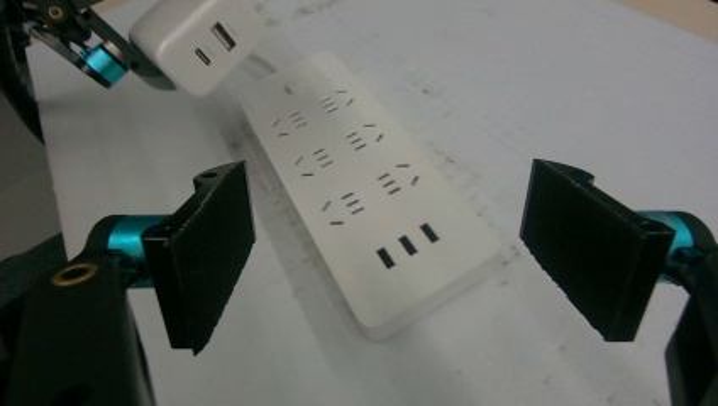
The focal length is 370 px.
Determine whether the white power strip is narrower than 110 mm.
=> yes
Distance of the white power strip at (405,241) relative to the white plug-in charger at (195,36)?
=> A straight line from the white plug-in charger at (195,36) to the white power strip at (405,241) would be 140 mm long.
The white power strip or the white plug-in charger at (195,36): which one is nearer the camera?
=> Comparing the white power strip with the white plug-in charger at (195,36), the nearer to the camera is the white plug-in charger.
